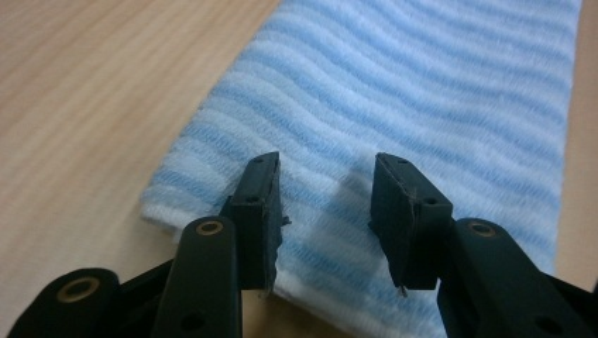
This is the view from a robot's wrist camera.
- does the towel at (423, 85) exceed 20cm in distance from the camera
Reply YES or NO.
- NO
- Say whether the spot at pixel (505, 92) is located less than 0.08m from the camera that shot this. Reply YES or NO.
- NO
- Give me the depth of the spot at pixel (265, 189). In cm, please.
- 7.8cm, roughly.
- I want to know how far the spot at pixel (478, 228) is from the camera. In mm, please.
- That's 70mm.
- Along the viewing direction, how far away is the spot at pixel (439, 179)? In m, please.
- Somewhere near 0.115m.
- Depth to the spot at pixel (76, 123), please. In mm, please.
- 120mm or so.
